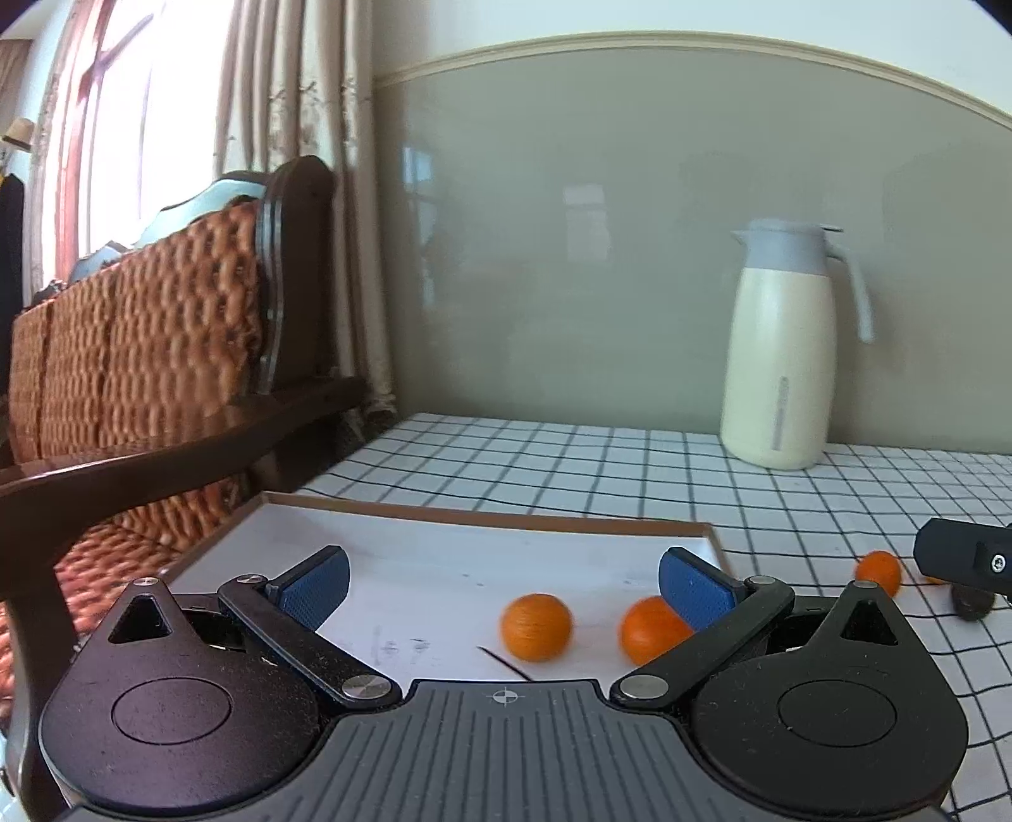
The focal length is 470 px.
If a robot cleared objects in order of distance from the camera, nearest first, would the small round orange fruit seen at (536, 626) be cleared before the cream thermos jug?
yes
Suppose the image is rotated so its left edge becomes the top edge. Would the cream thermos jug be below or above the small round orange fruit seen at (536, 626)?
below
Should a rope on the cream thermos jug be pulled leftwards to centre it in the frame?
yes
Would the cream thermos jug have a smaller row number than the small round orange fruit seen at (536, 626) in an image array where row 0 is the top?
yes
